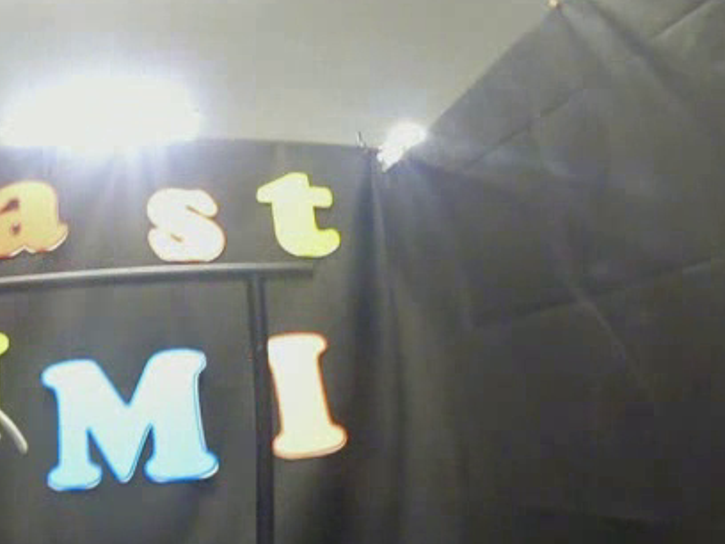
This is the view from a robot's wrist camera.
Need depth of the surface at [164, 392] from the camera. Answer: 107.5 cm
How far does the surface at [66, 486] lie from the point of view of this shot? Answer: 88.0 cm
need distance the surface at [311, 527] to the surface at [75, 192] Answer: 102.6 cm
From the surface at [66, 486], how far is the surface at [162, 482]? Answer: 18.9 cm
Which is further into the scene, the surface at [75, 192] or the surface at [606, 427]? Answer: the surface at [75, 192]
